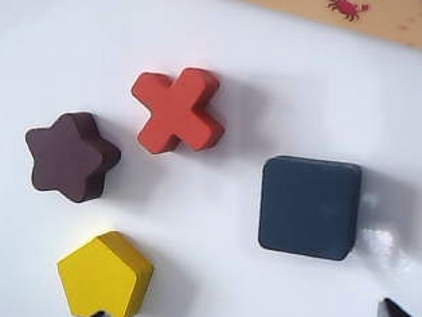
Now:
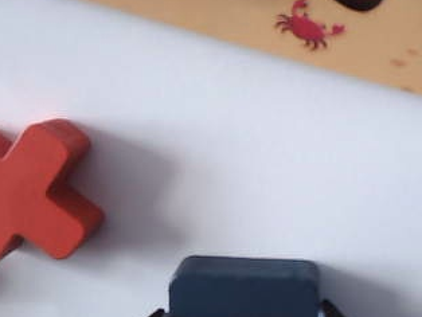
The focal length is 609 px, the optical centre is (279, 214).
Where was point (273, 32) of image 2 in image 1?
[326, 10]
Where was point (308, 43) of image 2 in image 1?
[348, 16]
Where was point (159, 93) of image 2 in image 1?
[260, 51]
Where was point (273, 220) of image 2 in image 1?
[327, 135]
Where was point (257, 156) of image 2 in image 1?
[318, 91]
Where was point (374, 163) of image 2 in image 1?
[392, 96]
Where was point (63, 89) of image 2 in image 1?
[205, 50]
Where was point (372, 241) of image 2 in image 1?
[391, 150]
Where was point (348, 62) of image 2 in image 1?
[373, 28]
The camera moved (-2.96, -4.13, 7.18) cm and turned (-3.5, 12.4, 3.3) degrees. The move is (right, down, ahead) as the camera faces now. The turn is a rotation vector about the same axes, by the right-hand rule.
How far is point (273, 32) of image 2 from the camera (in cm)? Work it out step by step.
Match in image 1: (326, 10)
Lens distortion: small
Without the rotation = (326, 10) rotated by (3.5, -12.4, -3.3) degrees = (180, -33)
Parallax in x = 180 - 273 = -93 px
Pixels from centre = 180 - 279 = -99 px
Depth = (focal length * move right - pixels from centre * move ahead) / parallax = (609 * (-2.96) - (-99) * 7.18) / (-93) = (-1802.64 - (-710.82)) / (-93) = -1091.82 / (-93) = 11.7 cm
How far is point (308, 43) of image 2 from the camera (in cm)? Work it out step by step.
Match in image 1: (348, 16)
Lens distortion: small
Without the rotation = (348, 16) rotated by (3.5, -12.4, -3.3) degrees = (203, -26)
Parallax in x = 203 - 308 = -105 px
Pixels from centre = 203 - 279 = -76 px
Depth = (focal length * move right - pixels from centre * move ahead) / parallax = (609 * (-2.96) - (-76) * 7.18) / (-105) = (-1802.64 - (-545.68)) / (-105) = -1256.96 / (-105) = 12.0 cm
